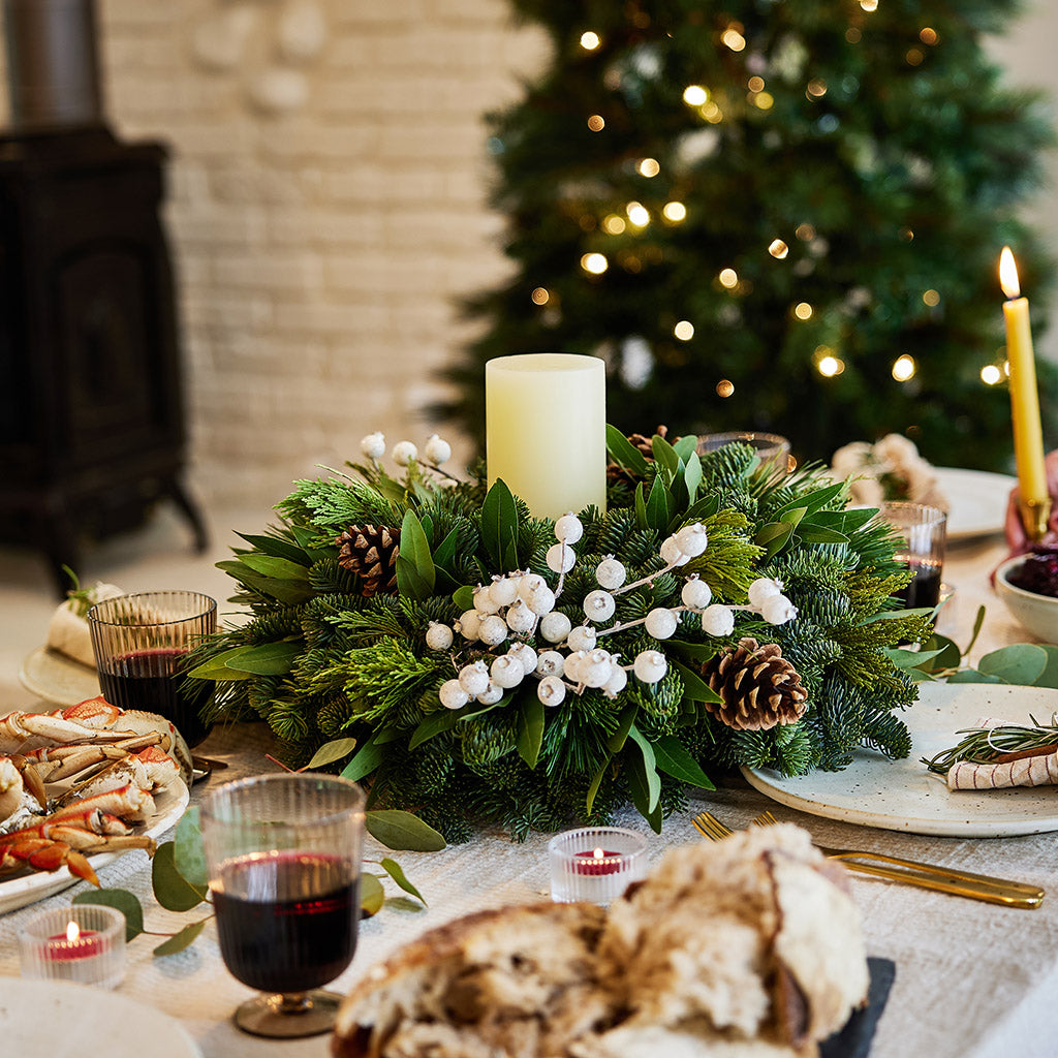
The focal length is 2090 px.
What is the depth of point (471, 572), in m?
1.190
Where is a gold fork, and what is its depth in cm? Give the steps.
Pixel: (904, 869)
Edges: (691, 821), (1040, 900)
Apparent size = sqrt((1040 - 691)^2 + (900 - 821)^2) = 358 px
Actual size ≈ 18.7 cm
Distance from the camera = focal length * actual size / apparent size = 2090 * 18.7 / 358 = 109.2 cm
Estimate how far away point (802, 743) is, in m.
1.173
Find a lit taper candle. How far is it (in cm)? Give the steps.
Pixel: (1024, 403)
Edges: (1007, 247), (1039, 538)
Apparent size = sqrt((1039 - 1007)^2 + (538 - 247)^2) = 293 px
Actual size ≈ 20.4 cm
Distance from the camera = focal length * actual size / apparent size = 2090 * 20.4 / 293 = 145.5 cm
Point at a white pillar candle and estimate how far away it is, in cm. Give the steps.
Pixel: (548, 431)
Edges: (533, 354), (563, 514)
Apparent size = sqrt((563 - 533)^2 + (514 - 354)^2) = 163 px
Actual size ≈ 9.5 cm
Distance from the camera = focal length * actual size / apparent size = 2090 * 9.5 / 163 = 121.8 cm
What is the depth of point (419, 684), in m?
1.156
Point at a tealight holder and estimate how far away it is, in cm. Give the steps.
Pixel: (75, 944)
Edges: (18, 943), (124, 944)
Apparent size = sqrt((124 - 18)^2 + (944 - 943)^2) = 106 px
Actual size ≈ 5.1 cm
Distance from the camera = focal length * actual size / apparent size = 2090 * 5.1 / 106 = 100.6 cm
